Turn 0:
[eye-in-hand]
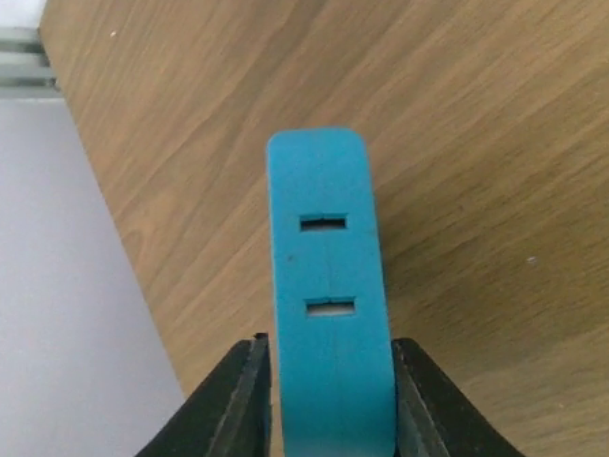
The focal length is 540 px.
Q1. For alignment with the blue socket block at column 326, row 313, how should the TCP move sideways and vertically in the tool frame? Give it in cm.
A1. You'd go 0.0 cm to the right and 2.0 cm up.

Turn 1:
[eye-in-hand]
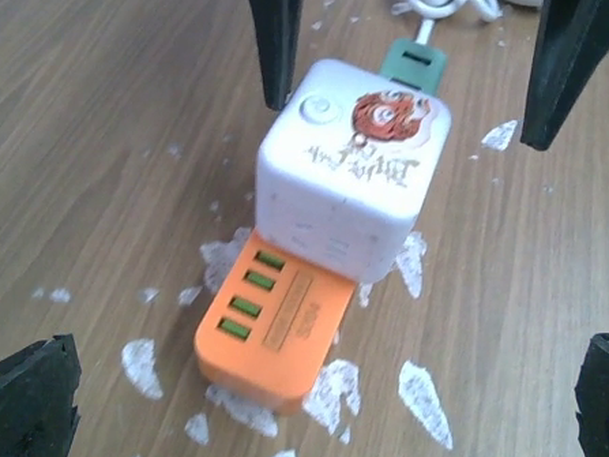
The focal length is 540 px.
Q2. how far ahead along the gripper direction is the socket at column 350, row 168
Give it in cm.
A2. About 8.7 cm along the axis.

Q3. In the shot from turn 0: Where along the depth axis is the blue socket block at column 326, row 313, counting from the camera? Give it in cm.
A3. I'd say 7.9 cm.

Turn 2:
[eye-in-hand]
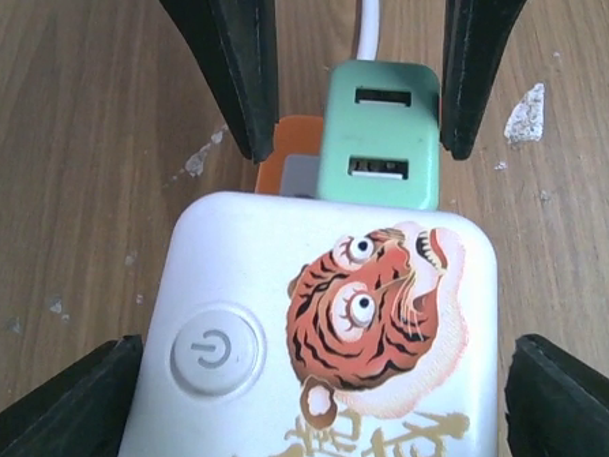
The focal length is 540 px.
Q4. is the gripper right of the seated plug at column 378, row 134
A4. no

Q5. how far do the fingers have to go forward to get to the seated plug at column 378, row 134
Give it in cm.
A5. Approx. 3.6 cm.

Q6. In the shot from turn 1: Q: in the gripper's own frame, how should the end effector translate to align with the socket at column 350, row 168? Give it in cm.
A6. That's 0.9 cm to the right and 0.1 cm up.

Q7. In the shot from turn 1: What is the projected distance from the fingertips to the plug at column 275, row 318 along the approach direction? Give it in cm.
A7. 9.1 cm along the approach axis.

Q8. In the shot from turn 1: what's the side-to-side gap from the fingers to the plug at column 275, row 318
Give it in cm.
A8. Estimate: 1.8 cm to the left.

